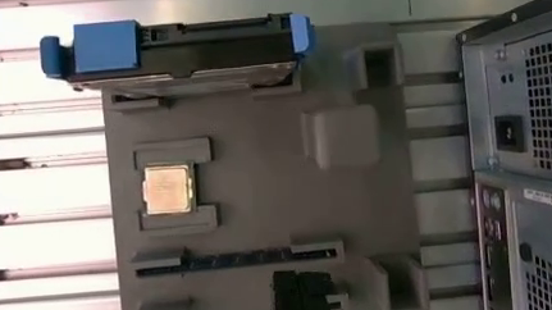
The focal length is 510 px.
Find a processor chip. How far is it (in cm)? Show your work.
Location: (168, 183)
Edges: (143, 190), (192, 188)
Size in pixels = sqrt((192 - 143)^2 + (190 - 188)^2) = 49 px
Actual size: about 3.4 cm
Depth = focal length * actual size / size in pixels = 510 * 3.4 / 49 = 35.4 cm
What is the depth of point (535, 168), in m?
0.31
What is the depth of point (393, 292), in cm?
34.3
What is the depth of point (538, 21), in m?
0.28
